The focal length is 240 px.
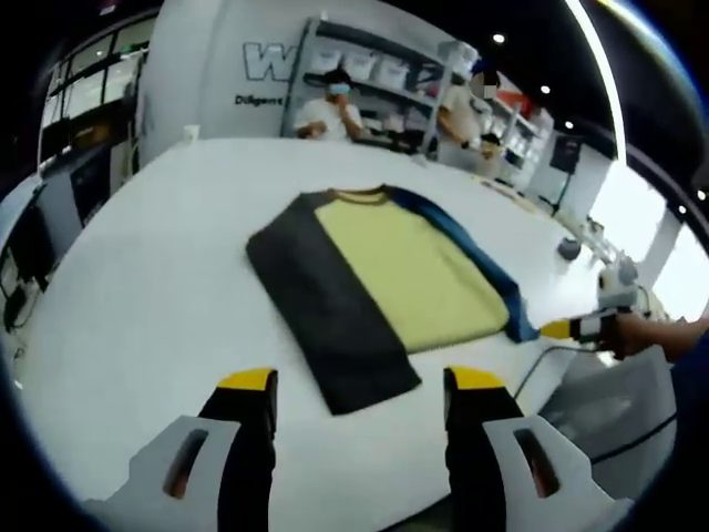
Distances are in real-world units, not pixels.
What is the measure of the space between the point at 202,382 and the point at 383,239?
1.068 feet

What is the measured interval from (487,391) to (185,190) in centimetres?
56.4

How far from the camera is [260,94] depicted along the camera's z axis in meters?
1.854

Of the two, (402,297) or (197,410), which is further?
(402,297)

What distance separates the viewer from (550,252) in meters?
0.670

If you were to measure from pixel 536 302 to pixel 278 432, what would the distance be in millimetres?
476

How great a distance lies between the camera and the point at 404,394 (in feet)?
0.615

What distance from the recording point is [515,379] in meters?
0.217

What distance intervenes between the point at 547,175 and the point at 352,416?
5542mm

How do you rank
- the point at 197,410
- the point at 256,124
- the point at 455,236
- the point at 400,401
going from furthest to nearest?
the point at 256,124
the point at 455,236
the point at 400,401
the point at 197,410

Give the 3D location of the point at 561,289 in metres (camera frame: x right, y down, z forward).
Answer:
(0.530, 0.059, 0.452)

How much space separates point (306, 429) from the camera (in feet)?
0.473

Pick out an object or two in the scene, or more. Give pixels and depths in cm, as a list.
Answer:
- blue sleeve [476,255]: 38.4 cm
- dark grey sleeve [321,305]: 23.1 cm
- white table [166,288]: 20.0 cm

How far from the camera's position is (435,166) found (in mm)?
1250

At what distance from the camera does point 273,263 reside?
265 millimetres

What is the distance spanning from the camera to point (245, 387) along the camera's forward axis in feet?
0.265

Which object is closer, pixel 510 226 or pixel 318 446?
pixel 318 446

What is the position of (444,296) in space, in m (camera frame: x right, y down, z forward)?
(0.115, 0.039, 0.306)
